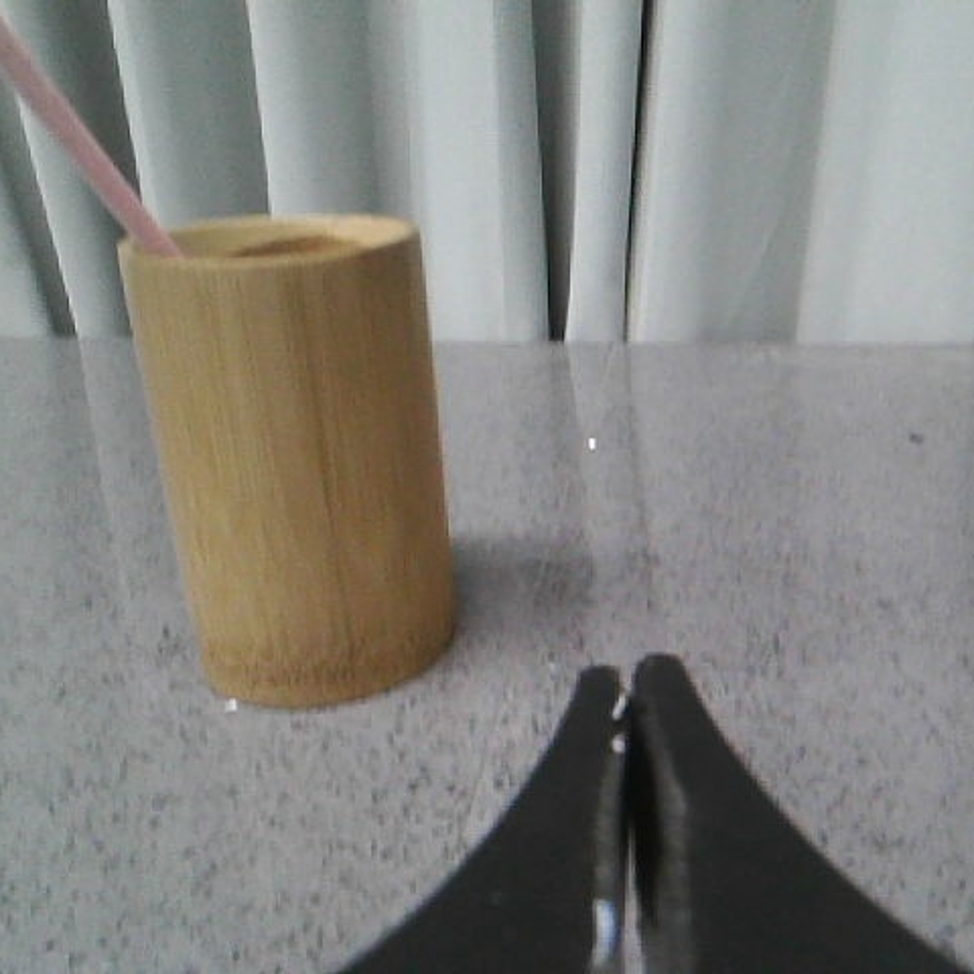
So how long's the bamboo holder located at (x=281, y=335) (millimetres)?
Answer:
151 millimetres.
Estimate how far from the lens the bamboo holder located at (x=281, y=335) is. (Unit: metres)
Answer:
0.251 metres.
